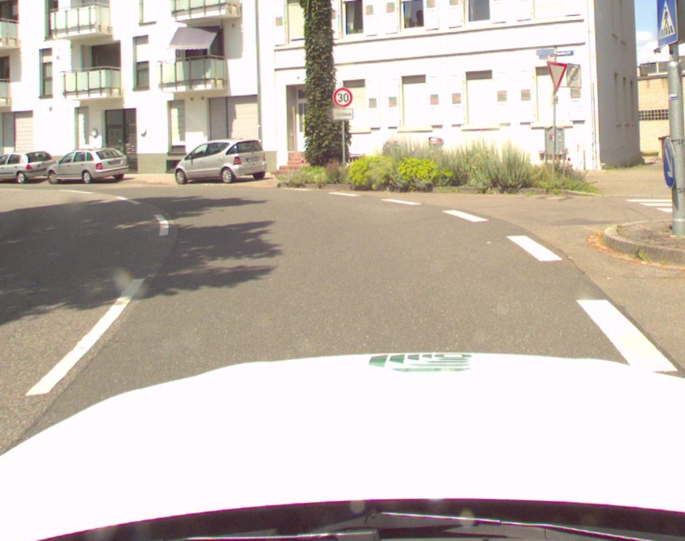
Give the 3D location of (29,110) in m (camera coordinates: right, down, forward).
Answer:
(-16.19, -8.25, 34.01)

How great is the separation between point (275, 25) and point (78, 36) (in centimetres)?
1079

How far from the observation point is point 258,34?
25.7 m

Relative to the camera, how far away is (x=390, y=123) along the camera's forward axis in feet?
77.3

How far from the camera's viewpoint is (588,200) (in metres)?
12.5

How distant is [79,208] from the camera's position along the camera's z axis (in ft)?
52.1

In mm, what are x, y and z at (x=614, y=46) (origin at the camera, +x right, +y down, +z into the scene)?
(10766, -8468, 22912)

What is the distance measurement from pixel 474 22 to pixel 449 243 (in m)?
16.7

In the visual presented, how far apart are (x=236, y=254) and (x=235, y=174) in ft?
50.0

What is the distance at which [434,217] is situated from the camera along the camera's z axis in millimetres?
10309

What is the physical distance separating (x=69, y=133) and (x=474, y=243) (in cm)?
2976

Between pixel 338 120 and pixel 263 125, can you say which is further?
pixel 263 125

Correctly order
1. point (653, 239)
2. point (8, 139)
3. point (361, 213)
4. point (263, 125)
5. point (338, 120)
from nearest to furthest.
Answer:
point (653, 239) < point (361, 213) < point (338, 120) < point (263, 125) < point (8, 139)

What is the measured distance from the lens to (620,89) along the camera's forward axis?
23941 millimetres

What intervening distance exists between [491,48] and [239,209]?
40.4 ft

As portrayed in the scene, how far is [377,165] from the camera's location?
1674 centimetres

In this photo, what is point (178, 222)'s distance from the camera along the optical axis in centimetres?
1151

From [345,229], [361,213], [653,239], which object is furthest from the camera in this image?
[361,213]

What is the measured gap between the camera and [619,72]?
78.2 ft

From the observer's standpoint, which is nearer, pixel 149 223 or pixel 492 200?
pixel 149 223

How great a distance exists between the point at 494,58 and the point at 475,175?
7.76m

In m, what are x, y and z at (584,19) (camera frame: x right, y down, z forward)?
(8.06, -8.04, 19.23)
